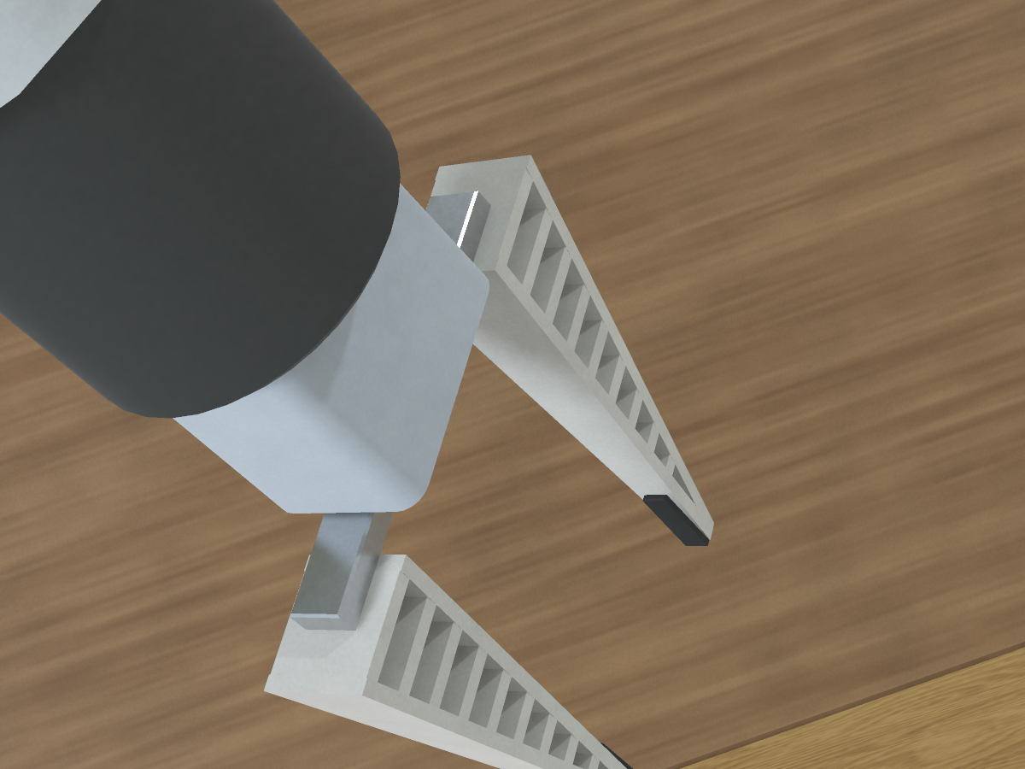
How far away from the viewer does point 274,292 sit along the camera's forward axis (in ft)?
1.097

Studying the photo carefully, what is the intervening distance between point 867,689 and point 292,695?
1.376ft

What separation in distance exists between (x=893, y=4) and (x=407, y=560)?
18.74 inches

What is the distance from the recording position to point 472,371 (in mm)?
782

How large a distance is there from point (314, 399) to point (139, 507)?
1.420 ft

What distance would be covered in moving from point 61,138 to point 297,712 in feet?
1.602

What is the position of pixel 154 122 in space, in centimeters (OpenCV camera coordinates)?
(-5.2, -3.8, 30.9)

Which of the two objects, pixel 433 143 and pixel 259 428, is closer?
pixel 259 428

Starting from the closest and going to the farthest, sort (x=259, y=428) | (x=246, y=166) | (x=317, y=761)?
1. (x=246, y=166)
2. (x=259, y=428)
3. (x=317, y=761)

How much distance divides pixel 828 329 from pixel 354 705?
43.0cm

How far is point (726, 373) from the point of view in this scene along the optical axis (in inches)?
30.77

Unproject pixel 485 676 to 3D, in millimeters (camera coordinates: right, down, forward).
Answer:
(-5, 56, 416)

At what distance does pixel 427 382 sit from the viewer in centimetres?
38.3

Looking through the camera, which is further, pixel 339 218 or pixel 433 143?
pixel 433 143

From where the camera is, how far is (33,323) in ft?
1.101

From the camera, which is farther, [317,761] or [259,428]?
[317,761]

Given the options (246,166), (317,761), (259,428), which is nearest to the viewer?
(246,166)

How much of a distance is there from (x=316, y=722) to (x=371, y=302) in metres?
0.421

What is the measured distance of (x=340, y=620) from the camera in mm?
379

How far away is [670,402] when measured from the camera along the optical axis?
780 millimetres

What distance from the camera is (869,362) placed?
2.565ft

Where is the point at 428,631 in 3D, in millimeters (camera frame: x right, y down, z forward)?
(-15, 45, 391)

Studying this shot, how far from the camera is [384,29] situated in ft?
2.620
